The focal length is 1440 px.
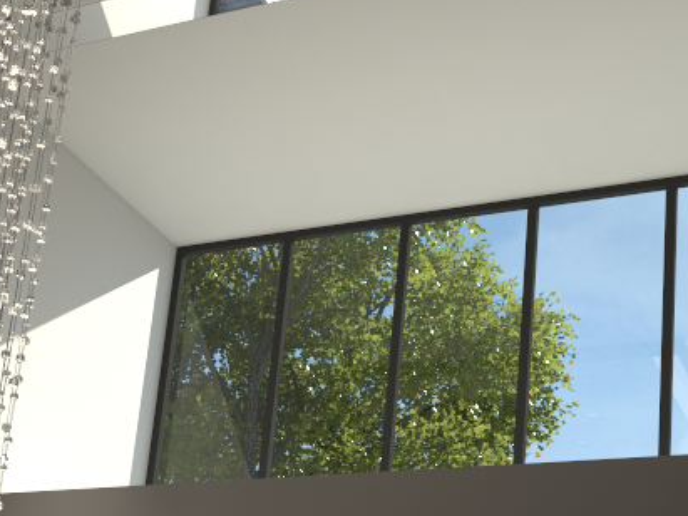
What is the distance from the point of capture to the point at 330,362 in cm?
954

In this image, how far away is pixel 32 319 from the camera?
8790mm

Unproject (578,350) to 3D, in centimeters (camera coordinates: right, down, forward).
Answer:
(142, 57, 885)

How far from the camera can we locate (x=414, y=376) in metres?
9.24

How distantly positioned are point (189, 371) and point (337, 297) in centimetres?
116

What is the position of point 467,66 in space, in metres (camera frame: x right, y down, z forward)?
(0.67, -1.02, 8.25)

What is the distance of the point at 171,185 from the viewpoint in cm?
970

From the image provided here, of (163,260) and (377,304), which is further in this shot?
(163,260)

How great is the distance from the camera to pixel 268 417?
9.52 meters

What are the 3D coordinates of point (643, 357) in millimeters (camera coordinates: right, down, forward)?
(1772, 599, 8652)

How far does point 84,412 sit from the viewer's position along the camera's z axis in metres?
9.15

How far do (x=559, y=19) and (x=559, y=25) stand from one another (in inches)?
2.3

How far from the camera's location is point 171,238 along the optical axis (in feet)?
34.1

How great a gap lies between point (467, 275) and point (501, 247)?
27 centimetres

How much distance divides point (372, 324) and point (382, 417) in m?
0.68

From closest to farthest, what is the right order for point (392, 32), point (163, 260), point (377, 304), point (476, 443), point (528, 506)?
point (528, 506)
point (392, 32)
point (476, 443)
point (377, 304)
point (163, 260)

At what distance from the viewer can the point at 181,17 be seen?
26.5ft

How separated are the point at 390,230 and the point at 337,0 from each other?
2311 millimetres

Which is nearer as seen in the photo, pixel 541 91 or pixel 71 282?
pixel 541 91

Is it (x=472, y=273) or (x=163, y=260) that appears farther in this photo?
(x=163, y=260)

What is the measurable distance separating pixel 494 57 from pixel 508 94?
0.36 meters

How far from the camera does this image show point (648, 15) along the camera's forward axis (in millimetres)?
7742

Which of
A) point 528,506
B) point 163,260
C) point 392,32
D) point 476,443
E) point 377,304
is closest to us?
point 528,506
